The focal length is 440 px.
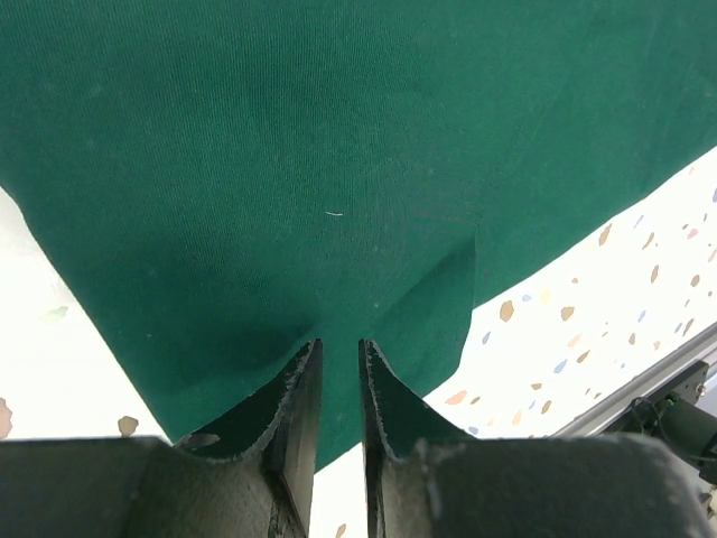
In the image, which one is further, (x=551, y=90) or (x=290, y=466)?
(x=551, y=90)

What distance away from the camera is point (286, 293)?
16.4 cm

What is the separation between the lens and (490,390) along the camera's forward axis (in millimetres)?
342

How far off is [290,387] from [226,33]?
9.8 cm

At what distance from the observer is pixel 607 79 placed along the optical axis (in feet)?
0.69

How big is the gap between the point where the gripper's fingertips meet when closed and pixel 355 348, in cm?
4.2

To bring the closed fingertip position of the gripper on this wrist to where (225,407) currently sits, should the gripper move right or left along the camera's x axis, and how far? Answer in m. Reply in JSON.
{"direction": "left", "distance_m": 0.046}

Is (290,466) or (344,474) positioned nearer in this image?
(290,466)

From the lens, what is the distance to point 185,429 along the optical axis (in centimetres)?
16.2

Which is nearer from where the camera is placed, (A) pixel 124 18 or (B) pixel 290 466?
(B) pixel 290 466

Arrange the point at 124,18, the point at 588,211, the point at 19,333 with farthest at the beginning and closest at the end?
the point at 588,211, the point at 19,333, the point at 124,18

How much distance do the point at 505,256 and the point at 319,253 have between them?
10.8 centimetres

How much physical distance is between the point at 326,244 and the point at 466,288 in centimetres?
7.9

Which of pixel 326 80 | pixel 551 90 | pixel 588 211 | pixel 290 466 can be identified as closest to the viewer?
pixel 290 466

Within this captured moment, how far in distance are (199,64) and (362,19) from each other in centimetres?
5.3

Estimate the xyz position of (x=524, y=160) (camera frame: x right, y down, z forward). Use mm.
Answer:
(76, -53, 208)

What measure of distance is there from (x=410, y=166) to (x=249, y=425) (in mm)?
124

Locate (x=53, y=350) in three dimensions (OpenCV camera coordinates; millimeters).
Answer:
(-125, 31, 172)

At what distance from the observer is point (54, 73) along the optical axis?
0.11 m

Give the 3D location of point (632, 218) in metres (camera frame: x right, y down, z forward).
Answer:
(0.222, -0.045, 0.360)

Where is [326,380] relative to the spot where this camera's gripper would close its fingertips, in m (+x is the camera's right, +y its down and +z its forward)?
(-0.008, 0.021, 0.037)

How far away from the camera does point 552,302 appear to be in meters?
0.34

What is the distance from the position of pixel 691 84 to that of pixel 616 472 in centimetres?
31.4

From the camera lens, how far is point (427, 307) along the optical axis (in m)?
0.20

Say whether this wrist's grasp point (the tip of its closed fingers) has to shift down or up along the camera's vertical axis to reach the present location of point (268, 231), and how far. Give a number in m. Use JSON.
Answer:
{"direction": "up", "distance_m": 0.039}

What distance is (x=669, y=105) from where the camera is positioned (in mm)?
252

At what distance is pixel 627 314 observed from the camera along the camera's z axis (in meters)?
0.42
